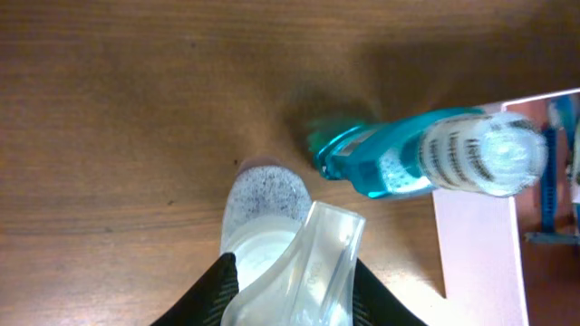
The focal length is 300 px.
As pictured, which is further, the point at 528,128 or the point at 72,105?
the point at 72,105

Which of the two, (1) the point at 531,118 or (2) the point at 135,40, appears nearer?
(2) the point at 135,40

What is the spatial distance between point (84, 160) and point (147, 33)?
0.124 meters

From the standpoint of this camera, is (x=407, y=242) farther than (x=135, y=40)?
Yes

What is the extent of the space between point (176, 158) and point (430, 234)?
0.254m

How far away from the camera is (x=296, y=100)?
0.272 m

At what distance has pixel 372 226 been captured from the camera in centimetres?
28.5

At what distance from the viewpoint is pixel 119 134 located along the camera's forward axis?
0.258m

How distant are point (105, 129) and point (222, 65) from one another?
0.384 feet

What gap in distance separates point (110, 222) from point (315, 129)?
0.203 metres

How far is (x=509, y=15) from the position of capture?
0.948ft

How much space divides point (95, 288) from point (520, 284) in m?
0.337

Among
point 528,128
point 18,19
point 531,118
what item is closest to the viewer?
point 528,128

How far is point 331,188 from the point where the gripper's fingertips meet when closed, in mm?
189

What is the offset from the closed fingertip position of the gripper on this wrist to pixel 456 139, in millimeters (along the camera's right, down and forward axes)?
(63, -43, 15)

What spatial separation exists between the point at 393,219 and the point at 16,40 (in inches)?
14.54

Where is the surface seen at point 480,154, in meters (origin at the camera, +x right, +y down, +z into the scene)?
(0.067, -0.003, 0.104)

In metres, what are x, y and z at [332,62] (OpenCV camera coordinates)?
(0.038, -0.094, 0.273)

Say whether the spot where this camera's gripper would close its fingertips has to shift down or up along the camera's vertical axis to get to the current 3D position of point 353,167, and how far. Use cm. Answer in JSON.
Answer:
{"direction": "up", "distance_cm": 3.1}

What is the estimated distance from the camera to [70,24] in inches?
9.81

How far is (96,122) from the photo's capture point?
0.255 meters

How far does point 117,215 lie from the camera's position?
0.855 ft

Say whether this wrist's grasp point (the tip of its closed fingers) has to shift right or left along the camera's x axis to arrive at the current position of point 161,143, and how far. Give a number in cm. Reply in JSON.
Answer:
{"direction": "left", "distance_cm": 11.5}

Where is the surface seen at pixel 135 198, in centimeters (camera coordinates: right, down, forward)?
(-13.9, 3.1, 26.1)

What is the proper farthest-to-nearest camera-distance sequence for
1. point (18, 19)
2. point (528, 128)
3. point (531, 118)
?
point (531, 118) > point (18, 19) > point (528, 128)

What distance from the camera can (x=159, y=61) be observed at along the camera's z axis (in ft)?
0.846

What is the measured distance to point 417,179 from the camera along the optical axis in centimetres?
14.4
